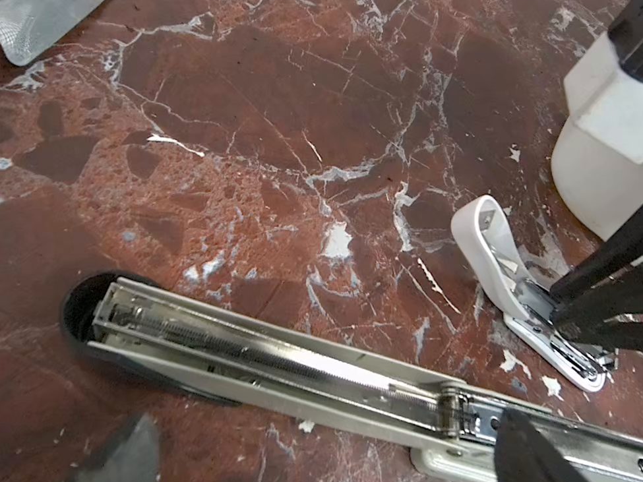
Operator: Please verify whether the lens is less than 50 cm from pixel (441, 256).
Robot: Yes.
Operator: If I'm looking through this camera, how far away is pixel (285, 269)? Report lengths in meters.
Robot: 0.207
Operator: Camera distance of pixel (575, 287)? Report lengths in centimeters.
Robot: 21.0
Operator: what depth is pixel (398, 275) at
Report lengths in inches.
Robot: 8.9
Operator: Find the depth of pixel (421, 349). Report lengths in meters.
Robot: 0.213
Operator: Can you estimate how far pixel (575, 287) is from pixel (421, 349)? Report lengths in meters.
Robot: 0.077
